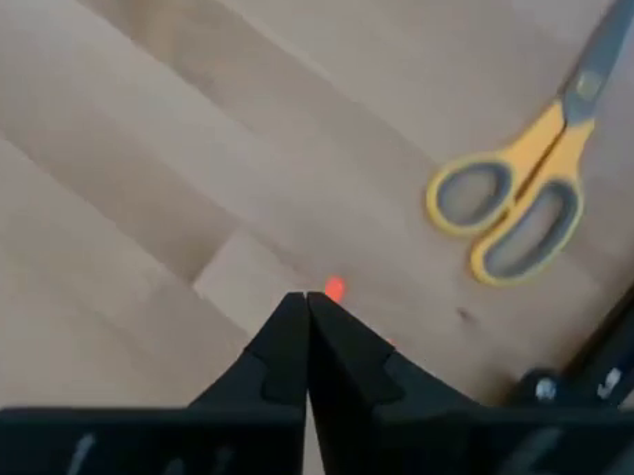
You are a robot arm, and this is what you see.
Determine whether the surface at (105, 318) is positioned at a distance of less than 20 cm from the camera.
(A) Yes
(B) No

B

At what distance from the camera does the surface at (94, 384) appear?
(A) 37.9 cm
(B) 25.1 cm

B

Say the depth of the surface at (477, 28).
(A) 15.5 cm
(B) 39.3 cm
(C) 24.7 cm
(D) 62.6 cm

C

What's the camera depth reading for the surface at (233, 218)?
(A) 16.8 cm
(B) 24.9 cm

B

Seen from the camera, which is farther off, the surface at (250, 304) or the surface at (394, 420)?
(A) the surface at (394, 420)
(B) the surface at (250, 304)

B

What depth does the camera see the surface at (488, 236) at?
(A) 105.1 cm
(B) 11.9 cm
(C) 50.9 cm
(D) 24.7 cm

D

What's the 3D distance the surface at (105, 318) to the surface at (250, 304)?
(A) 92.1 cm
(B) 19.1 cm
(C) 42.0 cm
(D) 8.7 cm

D

